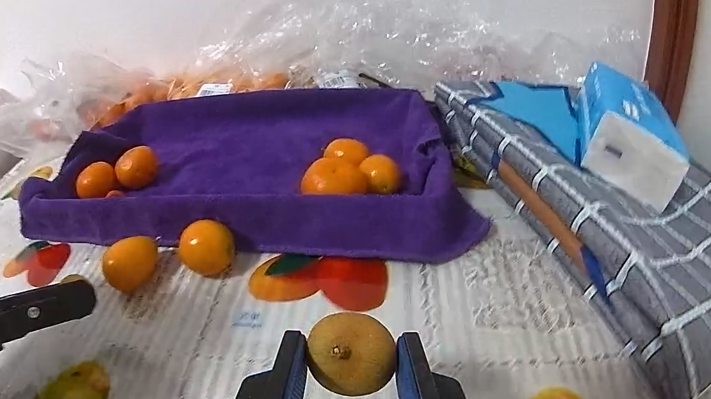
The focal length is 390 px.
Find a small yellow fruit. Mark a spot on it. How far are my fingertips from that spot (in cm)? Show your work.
Where the fingertips would meet: at (354, 352), depth ≈ 12.9 cm
Small yellow fruit: at (351, 352), depth ≈ 10.9 cm
Forward = object depth - fingertip depth = 10.9 - 12.9 = -2.0 cm
Right of the fingertips ≈ -0.1 cm
Down from the fingertips ≈ -0.6 cm
Straight-line distance = √(forward² + right² + down²) = √((-2.0)² + (-0.1)² + (-0.6)²) = 2.1 cm
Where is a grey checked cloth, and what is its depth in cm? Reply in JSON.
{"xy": [672, 309], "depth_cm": 14.7}
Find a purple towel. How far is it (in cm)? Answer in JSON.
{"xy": [234, 156], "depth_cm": 34.8}
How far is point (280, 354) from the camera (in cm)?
10.4
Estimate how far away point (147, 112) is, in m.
0.401
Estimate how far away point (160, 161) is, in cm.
35.4
